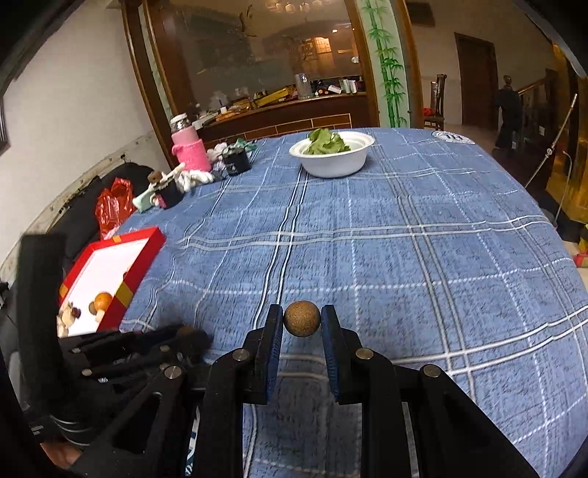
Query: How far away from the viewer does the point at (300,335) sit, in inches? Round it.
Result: 4
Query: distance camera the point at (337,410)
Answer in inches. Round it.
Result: 5
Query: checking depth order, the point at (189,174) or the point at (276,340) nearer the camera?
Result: point at (276,340)
